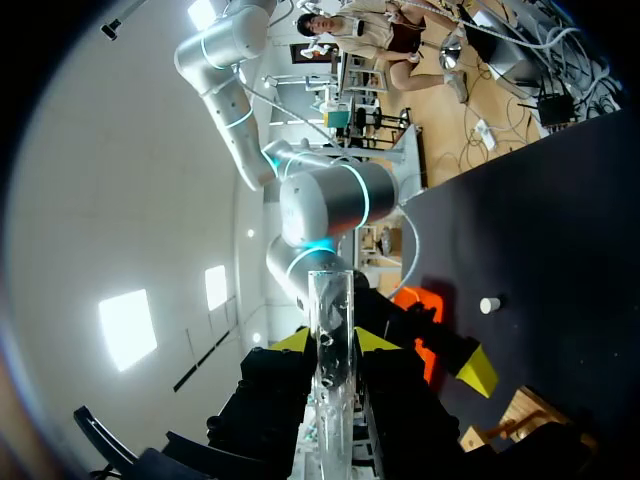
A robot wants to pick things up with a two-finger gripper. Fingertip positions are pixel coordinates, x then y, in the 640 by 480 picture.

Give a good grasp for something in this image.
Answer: [[492, 289], [495, 319]]

